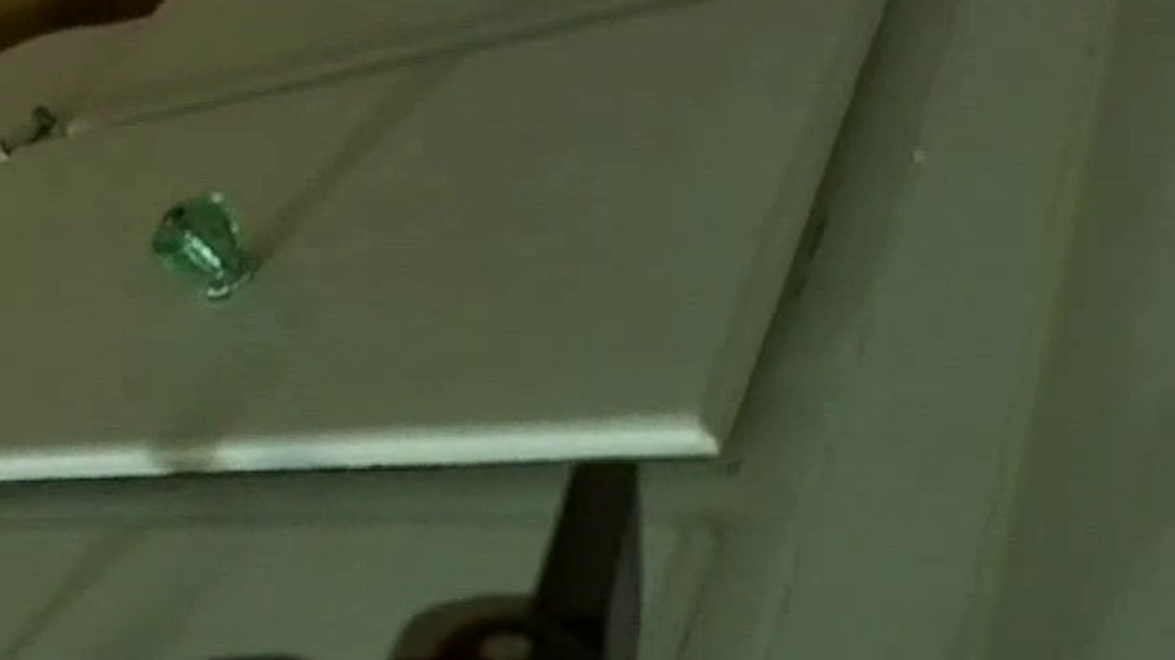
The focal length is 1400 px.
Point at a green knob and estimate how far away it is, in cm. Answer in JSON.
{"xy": [203, 252], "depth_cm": 47.8}
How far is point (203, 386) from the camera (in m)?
0.454
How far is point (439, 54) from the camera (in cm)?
56.4
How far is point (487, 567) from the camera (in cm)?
35.3
